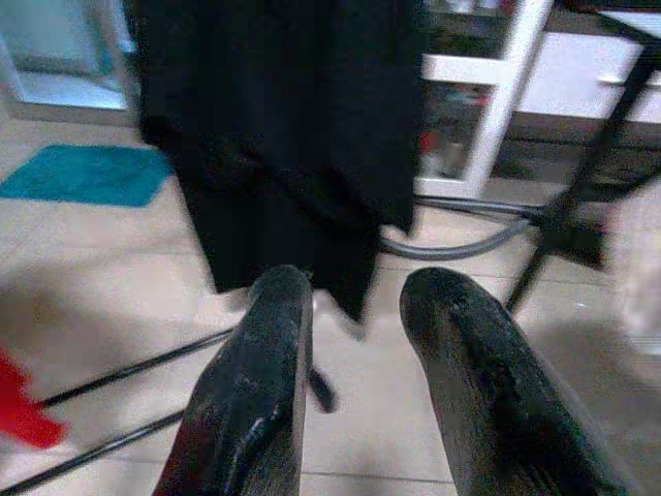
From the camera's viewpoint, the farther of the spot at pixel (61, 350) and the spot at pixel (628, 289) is the spot at pixel (61, 350).
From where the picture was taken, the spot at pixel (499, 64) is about 0.968 m away.
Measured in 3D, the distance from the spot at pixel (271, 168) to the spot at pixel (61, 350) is 0.615 m.
